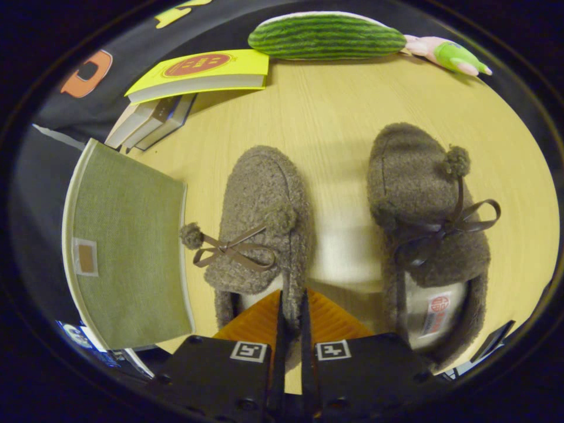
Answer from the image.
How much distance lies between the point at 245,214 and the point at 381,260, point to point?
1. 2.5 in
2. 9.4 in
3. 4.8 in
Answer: 3
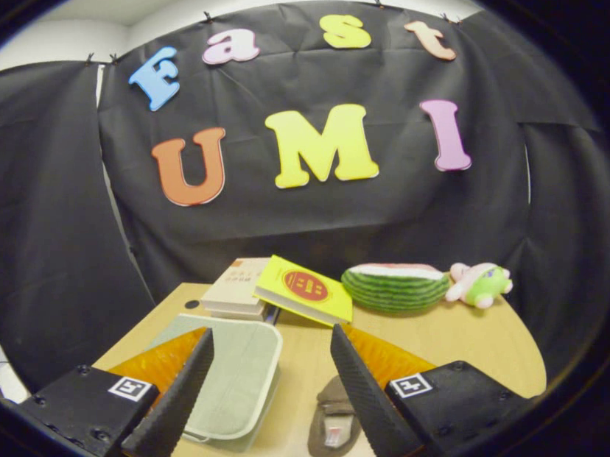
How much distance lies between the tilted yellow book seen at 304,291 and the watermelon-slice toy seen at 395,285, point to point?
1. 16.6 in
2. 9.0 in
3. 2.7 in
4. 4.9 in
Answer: 2
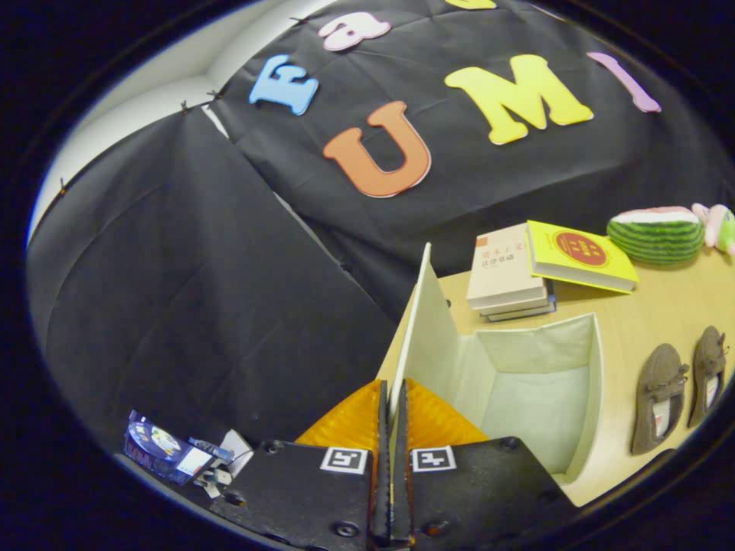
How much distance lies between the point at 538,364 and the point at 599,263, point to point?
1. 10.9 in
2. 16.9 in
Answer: 1
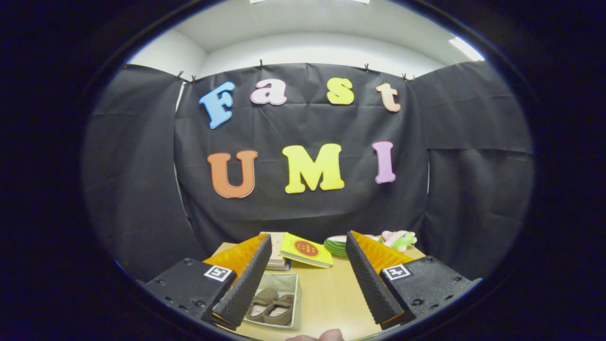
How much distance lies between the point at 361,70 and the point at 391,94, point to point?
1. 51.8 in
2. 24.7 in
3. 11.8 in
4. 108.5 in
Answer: 3
